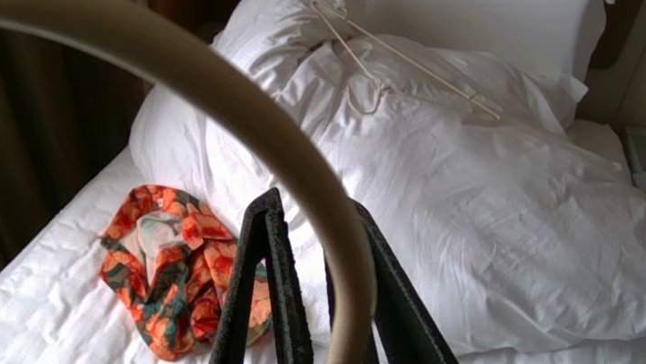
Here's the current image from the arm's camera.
Is pixel <466, 197> more in the foreground than pixel <541, 18>? True or false?

true

Pixel <570, 117> from pixel <466, 197>, distance (meters)?

0.58

For pixel <100, 125> and pixel <570, 117>, whose distance to the camera is larger?

pixel <100, 125>

Is pixel <485, 248> out past 0.4 metres from the camera? True or false?

true

What is the direct line distance between pixel <142, 333> and pixel <485, 248> (meters)?

0.58

Work out how far pixel <142, 333> is from the camera's viewpoint. (Unit: meters)

0.95

